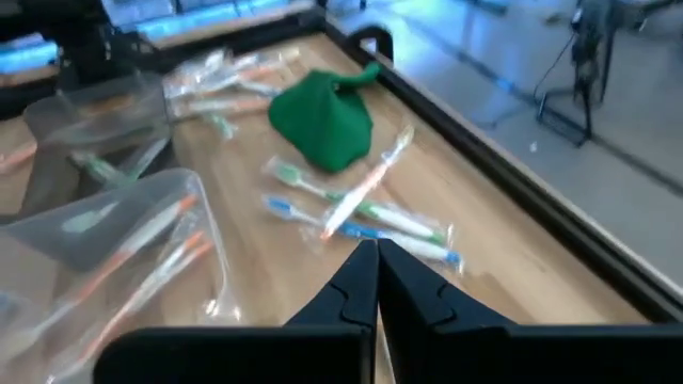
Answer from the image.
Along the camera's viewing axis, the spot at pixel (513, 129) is 176.8 cm out.
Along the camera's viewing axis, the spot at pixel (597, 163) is 156.0 cm out.
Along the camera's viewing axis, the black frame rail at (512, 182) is 32.8 cm out.
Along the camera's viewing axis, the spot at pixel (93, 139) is 42.2 cm out.
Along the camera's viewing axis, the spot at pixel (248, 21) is 66.2 cm out.
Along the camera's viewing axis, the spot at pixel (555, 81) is 204.0 cm out.
